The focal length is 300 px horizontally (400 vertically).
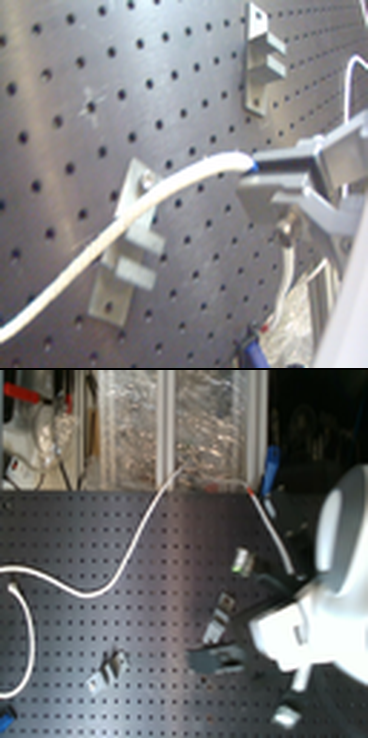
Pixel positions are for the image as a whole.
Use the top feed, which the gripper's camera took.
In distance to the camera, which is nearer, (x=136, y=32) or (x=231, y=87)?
(x=136, y=32)

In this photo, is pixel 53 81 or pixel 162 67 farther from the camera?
pixel 162 67

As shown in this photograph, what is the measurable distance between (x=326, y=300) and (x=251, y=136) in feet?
0.873

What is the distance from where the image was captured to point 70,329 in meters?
0.186

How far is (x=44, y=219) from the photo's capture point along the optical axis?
0.178 metres

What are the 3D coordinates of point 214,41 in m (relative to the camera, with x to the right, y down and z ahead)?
(0.025, -0.099, 0.264)

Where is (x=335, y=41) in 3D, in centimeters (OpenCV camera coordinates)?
(23.7, -17.4, 42.4)

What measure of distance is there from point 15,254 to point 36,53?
0.326ft

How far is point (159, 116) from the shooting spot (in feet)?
0.755

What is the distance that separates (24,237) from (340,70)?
0.470 meters

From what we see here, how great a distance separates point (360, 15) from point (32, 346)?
2.182 ft

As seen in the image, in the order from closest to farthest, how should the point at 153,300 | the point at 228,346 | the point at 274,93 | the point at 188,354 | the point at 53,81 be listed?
the point at 53,81
the point at 153,300
the point at 188,354
the point at 228,346
the point at 274,93

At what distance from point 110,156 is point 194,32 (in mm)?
113

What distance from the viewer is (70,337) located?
0.611 feet

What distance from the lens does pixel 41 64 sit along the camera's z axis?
176 millimetres

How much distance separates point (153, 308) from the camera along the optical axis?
226 mm

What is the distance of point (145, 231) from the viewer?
19.1 centimetres

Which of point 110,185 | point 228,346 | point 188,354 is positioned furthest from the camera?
point 228,346

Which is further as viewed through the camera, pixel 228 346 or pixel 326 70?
pixel 326 70

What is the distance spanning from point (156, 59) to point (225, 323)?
0.188 meters

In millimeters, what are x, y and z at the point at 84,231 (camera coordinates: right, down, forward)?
(-68, 23, 195)

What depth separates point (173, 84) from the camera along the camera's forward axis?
0.780ft

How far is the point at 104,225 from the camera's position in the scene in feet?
0.668
